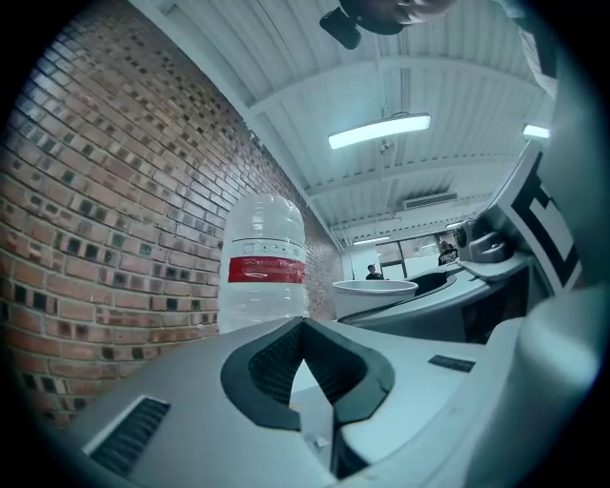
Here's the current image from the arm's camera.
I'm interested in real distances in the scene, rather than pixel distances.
What's the length of the vector from the spot at pixel (359, 172) to the spot at pixel (300, 305)? Reply in plain English.
About 2.51 metres.

I need to know if the spot at pixel (302, 173) is closer than 4 metres to the camera. Return a boolean.
True

Who's closer to the camera, the spot at pixel (300, 305) or the spot at pixel (370, 201)? Reply in plain English.
The spot at pixel (300, 305) is closest.

In this picture, how far from the camera is the spot at pixel (359, 172)? Reply in plain English.
The spot at pixel (359, 172) sits about 2.23 metres away.

Where along the depth axis is the spot at pixel (349, 214), counting from the camera? Reply in plain English.
I'd estimate 3.43 metres.

Camera-to-spot at pixel (258, 177) range? Reply in plain English.
That's 1.09 metres.

Can you measure the spot at pixel (349, 214) to the spot at pixel (370, 201)? Reply in plain English.
I get 0.63 metres.

How far is the spot at pixel (228, 184) from where the picture was taken? Reply in plain English.
It's about 0.77 metres away.

